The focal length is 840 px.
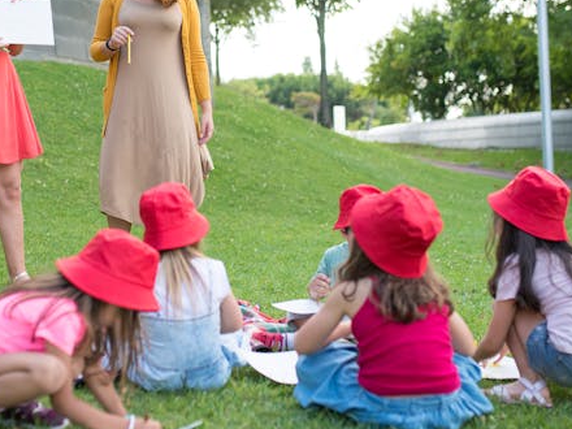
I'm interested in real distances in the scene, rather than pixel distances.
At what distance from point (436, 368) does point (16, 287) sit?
5.29 feet

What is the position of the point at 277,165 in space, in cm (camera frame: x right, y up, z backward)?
(-15, 86, -1483)

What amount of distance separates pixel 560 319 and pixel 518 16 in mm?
22281

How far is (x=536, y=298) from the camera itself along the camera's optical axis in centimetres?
380

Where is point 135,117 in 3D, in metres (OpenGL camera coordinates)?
(-0.93, 0.60, -5.16)

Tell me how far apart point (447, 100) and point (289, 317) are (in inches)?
1590

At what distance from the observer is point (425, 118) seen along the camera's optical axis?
44736 millimetres

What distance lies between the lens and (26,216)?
32.2ft

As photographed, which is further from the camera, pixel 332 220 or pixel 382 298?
pixel 332 220

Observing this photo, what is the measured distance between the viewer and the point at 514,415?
11.9 feet

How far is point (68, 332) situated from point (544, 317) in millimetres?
2159

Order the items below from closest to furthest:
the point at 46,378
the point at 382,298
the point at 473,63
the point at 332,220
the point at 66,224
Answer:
the point at 46,378
the point at 382,298
the point at 66,224
the point at 332,220
the point at 473,63

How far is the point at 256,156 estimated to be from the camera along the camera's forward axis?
49.4 feet

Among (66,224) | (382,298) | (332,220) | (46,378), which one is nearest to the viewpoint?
(46,378)

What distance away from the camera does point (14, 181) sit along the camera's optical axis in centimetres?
547

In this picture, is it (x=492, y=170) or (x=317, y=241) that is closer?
(x=317, y=241)

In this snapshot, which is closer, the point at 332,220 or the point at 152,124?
the point at 152,124

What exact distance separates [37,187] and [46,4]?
5.99 metres

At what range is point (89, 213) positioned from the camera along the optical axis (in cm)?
1036

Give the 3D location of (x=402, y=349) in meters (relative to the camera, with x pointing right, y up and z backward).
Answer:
(0.44, -0.51, -3.28)

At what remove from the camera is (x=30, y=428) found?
3.10m

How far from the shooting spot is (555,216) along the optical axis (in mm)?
3793

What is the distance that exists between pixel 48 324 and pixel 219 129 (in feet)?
45.2
